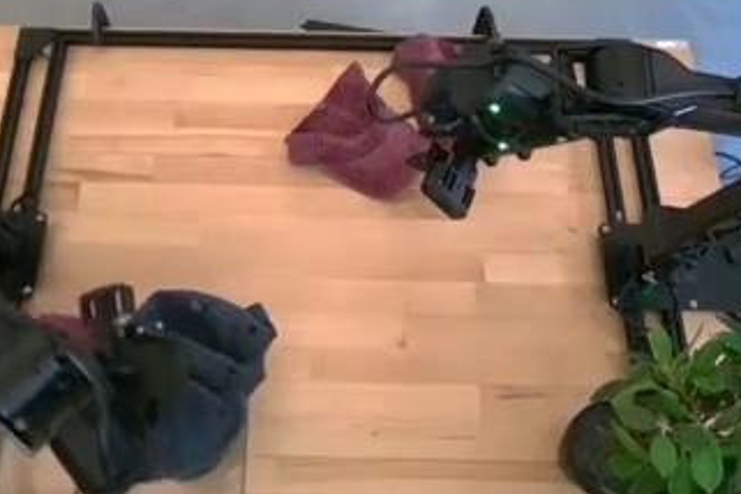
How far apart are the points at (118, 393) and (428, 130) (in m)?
0.425
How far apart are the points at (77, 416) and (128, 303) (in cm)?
15.6
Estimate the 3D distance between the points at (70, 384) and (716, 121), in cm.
58.6
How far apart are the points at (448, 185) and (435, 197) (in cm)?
1.7
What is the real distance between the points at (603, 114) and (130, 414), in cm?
51.5
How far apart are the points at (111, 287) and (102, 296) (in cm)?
1.3
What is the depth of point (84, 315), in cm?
72.7
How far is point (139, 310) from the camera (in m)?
0.733
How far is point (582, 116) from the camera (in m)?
0.611
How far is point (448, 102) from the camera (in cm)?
68.7
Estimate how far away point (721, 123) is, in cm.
62.9
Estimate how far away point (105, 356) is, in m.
0.661
